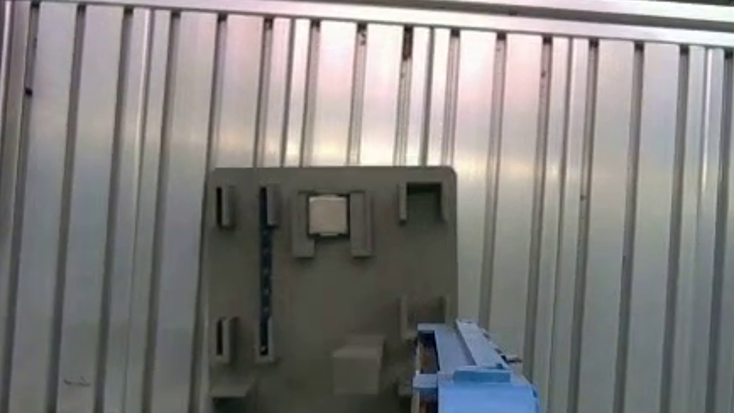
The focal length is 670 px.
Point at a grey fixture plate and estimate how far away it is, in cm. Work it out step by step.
Pixel: (330, 285)
Endpoints: (203, 304), (457, 304)
Span in the image = 457 - 203 = 254 px
Actual span ≈ 21.0 cm
Distance from the camera = focal length × actual span / span in the image = 670 × 21.0 / 254 = 55.4 cm
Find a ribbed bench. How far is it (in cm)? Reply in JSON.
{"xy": [650, 251], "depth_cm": 57.5}
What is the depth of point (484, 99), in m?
0.576
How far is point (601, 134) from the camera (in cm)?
57.8
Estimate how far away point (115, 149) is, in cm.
56.8
